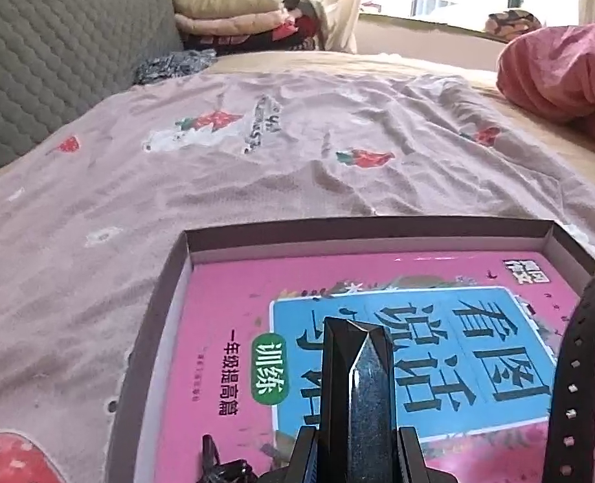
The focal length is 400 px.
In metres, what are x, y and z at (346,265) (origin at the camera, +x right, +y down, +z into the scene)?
(0.035, 0.017, 0.287)

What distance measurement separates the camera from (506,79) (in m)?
0.93

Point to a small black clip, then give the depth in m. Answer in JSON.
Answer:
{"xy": [218, 477], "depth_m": 0.138}

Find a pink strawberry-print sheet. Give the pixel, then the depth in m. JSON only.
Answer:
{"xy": [44, 292], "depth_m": 0.270}

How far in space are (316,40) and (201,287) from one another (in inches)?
93.66

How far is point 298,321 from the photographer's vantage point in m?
0.24

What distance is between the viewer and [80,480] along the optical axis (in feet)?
0.49

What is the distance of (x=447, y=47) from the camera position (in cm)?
255.1

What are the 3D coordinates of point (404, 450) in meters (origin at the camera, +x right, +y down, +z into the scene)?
(0.027, 0.054, 0.091)

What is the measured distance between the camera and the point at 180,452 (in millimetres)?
164

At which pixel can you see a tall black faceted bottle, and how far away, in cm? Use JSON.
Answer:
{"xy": [357, 403], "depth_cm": 10.3}

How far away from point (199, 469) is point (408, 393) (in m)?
0.11

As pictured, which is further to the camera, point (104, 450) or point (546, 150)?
point (546, 150)

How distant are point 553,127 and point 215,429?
3.127 ft

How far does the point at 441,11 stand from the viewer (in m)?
2.98

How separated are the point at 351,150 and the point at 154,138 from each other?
0.967 ft

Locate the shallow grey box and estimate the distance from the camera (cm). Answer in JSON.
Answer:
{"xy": [368, 230], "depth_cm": 29.5}

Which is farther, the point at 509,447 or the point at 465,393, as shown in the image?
the point at 465,393

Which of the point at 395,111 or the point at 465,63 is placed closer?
the point at 395,111

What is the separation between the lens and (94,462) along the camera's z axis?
0.526 feet

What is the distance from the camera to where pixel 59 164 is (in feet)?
1.70
